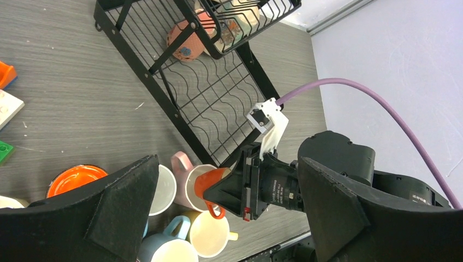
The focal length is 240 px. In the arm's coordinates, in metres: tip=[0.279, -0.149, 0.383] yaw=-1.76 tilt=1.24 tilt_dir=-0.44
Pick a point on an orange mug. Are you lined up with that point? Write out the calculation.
Orange mug: at (82, 174)
Where the gripper would land if it went straight down: (113, 187)
Offset right in the image ≈ -0.057 m
Offset up in the image ≈ 0.012 m
Image right, in the arm's axes = (cos(yaw), sin(yaw)) = (cos(-1.76), sin(-1.76)) = (-0.188, -0.982)
Image up, in the arm's axes = (-sin(yaw), cos(yaw)) = (0.982, -0.188)
Move = offset right * image right + offset up * image up = -0.057 * (-0.188, -0.982) + 0.012 * (0.982, -0.188) = (0.022, 0.054) m
Target = tip + move = (0.279, -0.149) + (0.022, 0.054) = (0.301, -0.095) m
Length of the move = sqrt(0.022^2 + 0.054^2) = 0.058 m
Lined up (within 0.02 m)? 0.058 >= 0.02, so no
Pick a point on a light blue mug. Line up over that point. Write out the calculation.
Light blue mug: at (164, 248)
Where the gripper would land if it went straight down: (113, 187)
Offset right in the image ≈ 0.066 m
Offset up in the image ≈ -0.094 m
Image right, in the arm's axes = (cos(yaw), sin(yaw)) = (cos(-1.76), sin(-1.76)) = (-0.188, -0.982)
Image up, in the arm's axes = (-sin(yaw), cos(yaw)) = (0.982, -0.188)
Move = offset right * image right + offset up * image up = 0.066 * (-0.188, -0.982) + (-0.094) * (0.982, -0.188) = (-0.105, -0.047) m
Target = tip + move = (0.279, -0.149) + (-0.105, -0.047) = (0.174, -0.196) m
Length of the move = sqrt((-0.105)^2 + (-0.047)^2) = 0.115 m
Lined up before moving (within 0.02 m)? 0.115 >= 0.02, so no
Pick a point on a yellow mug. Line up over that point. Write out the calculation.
Yellow mug: at (209, 234)
Where the gripper would land if it went straight down: (113, 187)
Offset right in the image ≈ 0.154 m
Offset up in the image ≈ -0.082 m
Image right, in the arm's axes = (cos(yaw), sin(yaw)) = (cos(-1.76), sin(-1.76)) = (-0.188, -0.982)
Image up, in the arm's axes = (-sin(yaw), cos(yaw)) = (0.982, -0.188)
Move = offset right * image right + offset up * image up = 0.154 * (-0.188, -0.982) + (-0.082) * (0.982, -0.188) = (-0.109, -0.136) m
Target = tip + move = (0.279, -0.149) + (-0.109, -0.136) = (0.170, -0.285) m
Length of the move = sqrt((-0.109)^2 + (-0.136)^2) = 0.174 m
Lined up before moving (within 0.02 m)? 0.174 >= 0.02, so no
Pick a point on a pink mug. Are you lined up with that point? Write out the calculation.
Pink mug: at (187, 172)
Where the gripper would land if it went straight down: (113, 187)
Offset right in the image ≈ 0.099 m
Offset up in the image ≈ 0.025 m
Image right, in the arm's axes = (cos(yaw), sin(yaw)) = (cos(-1.76), sin(-1.76)) = (-0.188, -0.982)
Image up, in the arm's axes = (-sin(yaw), cos(yaw)) = (0.982, -0.188)
Move = offset right * image right + offset up * image up = 0.099 * (-0.188, -0.982) + 0.025 * (0.982, -0.188) = (0.006, -0.102) m
Target = tip + move = (0.279, -0.149) + (0.006, -0.102) = (0.285, -0.251) m
Length of the move = sqrt(0.006^2 + (-0.102)^2) = 0.102 m
Lined up (within 0.02 m)? 0.102 >= 0.02, so no
